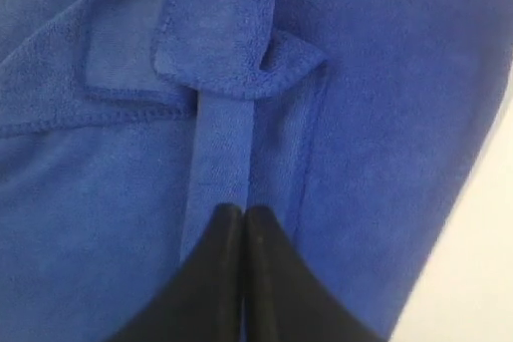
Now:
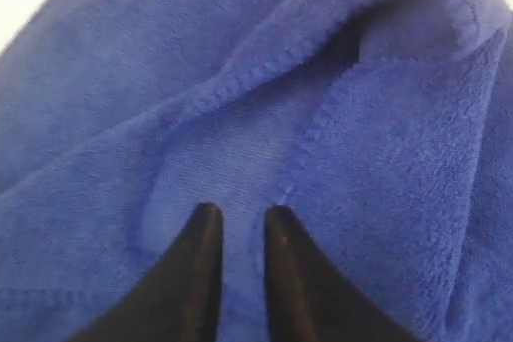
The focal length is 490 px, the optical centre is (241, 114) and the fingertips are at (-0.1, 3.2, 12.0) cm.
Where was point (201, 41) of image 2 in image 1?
out of view
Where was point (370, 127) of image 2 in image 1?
out of view
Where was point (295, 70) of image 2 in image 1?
out of view
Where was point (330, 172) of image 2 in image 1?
[190, 5]
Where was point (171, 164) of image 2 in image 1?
[98, 30]
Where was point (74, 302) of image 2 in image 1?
[51, 126]
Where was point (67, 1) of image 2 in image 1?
out of view
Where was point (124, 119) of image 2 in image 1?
[62, 9]
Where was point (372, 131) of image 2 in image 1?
out of view
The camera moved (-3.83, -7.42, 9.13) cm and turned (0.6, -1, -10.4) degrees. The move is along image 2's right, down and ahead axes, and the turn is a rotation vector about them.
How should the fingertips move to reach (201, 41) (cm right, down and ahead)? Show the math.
Match in image 1: out of view, so can't triangulate
Depth by eye ≈ 19.2 cm
Right of the camera = (x - centre x) · depth / focal length = (201 - 241) · 19.2 / 490 = -1.6 cm
Down from the camera = (y - centre y) · depth / focal length = (41 - 114) · 19.2 / 490 = -2.9 cm
From the fingertips = (right, down, depth) - fingertips = (-1.6, -2.9, 19.2) - (-0.1, 3.2, 12.0) = (-1.5, -6.1, 7.2) cm
Between the fingers? no
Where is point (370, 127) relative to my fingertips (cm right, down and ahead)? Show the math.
Match in image 1: out of view, so can't triangulate
Depth by eye ≈ 16.6 cm
Right of the camera = (x - centre x) · depth / focal length = (370 - 241) · 16.6 / 490 = 4.4 cm
Down from the camera = (y - centre y) · depth / focal length = (127 - 114) · 16.6 / 490 = 0.4 cm
From the fingertips = (right, down, depth) - fingertips = (4.4, 0.4, 16.6) - (-0.1, 3.2, 12.0) = (4.5, -2.8, 4.6) cm
Between the fingers? no
